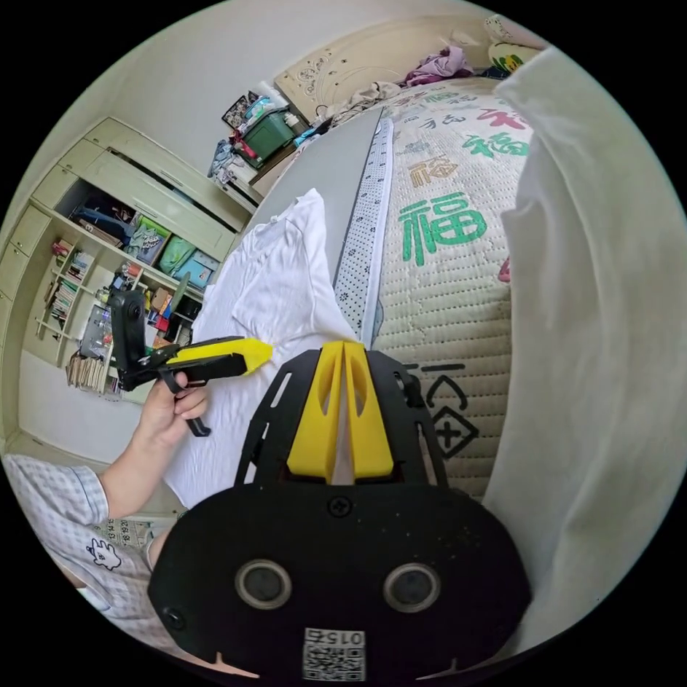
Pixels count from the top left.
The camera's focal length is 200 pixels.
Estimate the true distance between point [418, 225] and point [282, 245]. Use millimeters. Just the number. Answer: 243
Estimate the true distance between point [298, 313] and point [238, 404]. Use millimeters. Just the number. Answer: 138
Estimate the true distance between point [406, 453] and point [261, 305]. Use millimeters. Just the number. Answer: 299
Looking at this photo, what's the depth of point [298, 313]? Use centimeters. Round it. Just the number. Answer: 24
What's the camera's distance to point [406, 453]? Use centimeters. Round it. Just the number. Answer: 6
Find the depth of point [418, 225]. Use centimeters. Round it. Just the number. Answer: 21
